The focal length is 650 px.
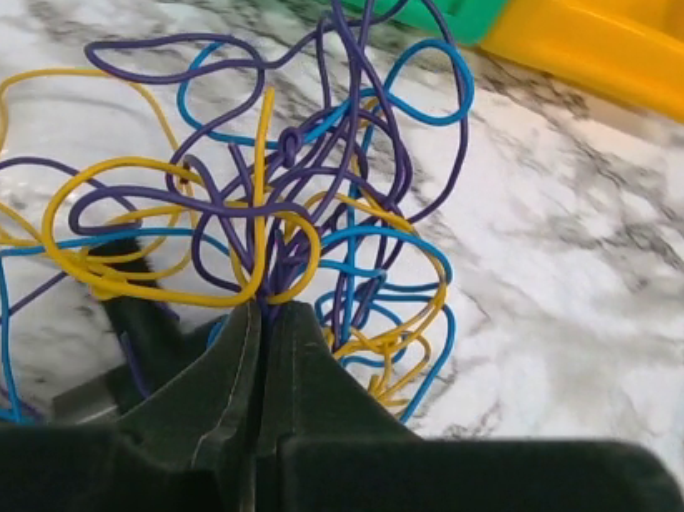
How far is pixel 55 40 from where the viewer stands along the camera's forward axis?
0.704ft

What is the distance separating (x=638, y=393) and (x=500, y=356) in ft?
0.243

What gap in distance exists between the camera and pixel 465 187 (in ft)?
0.887

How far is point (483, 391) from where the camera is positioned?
26.9 centimetres

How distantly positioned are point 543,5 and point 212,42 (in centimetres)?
11.9

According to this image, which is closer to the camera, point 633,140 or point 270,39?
point 270,39

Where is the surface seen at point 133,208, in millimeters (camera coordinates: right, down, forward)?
(-70, -16, 216)

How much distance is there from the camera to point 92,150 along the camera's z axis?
217mm

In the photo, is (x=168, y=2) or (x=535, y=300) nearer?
(x=168, y=2)

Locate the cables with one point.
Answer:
(270, 187)

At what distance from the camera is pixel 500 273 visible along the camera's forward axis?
0.275 metres

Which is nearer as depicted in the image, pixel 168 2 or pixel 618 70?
pixel 168 2

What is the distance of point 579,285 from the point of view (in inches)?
11.37

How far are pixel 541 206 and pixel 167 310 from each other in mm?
164

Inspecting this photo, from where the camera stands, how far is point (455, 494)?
1.25 inches

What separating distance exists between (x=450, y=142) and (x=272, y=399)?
0.198 metres

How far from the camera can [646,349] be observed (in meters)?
0.301

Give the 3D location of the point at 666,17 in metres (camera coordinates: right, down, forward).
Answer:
(0.152, -0.112, 0.309)
